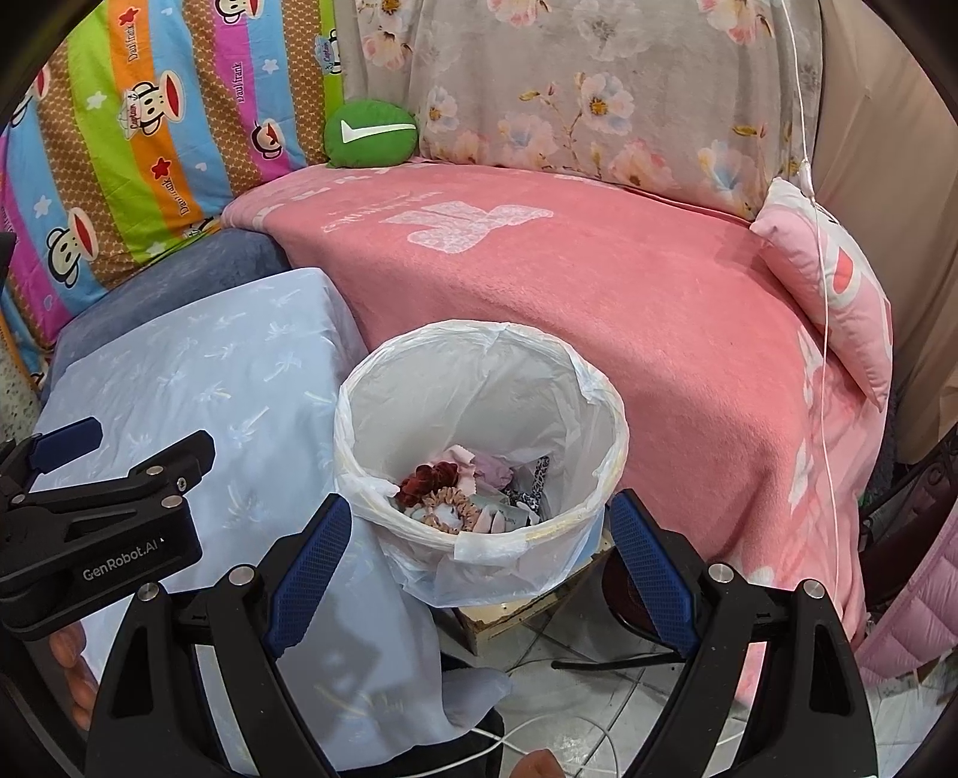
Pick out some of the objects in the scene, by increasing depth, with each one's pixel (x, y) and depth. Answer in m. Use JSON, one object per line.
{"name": "pink blanket", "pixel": [715, 369], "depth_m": 0.313}
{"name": "light blue blanket", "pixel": [260, 366], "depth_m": 0.371}
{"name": "beige scrunchie", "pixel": [469, 513], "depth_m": 0.414}
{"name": "dark red scrunchie", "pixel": [426, 479], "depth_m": 0.424}
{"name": "white trash bin", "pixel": [517, 394], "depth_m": 0.427}
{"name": "green cushion", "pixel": [364, 133], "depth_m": 1.018}

